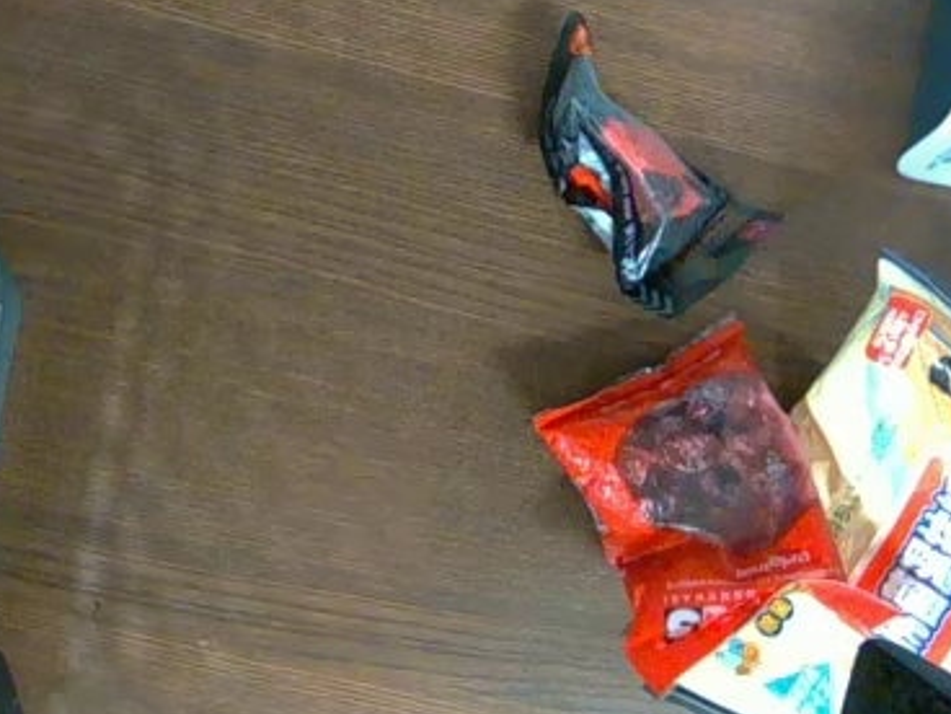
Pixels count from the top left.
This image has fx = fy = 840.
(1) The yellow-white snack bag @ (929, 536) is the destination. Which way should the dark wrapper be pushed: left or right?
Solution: right
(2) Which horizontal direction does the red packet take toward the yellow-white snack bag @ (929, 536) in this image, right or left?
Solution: right
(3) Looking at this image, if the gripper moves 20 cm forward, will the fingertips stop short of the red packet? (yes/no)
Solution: yes
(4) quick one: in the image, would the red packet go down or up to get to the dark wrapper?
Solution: up
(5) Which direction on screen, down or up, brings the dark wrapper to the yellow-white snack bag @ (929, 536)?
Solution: down
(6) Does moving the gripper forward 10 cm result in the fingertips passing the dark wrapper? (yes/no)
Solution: no
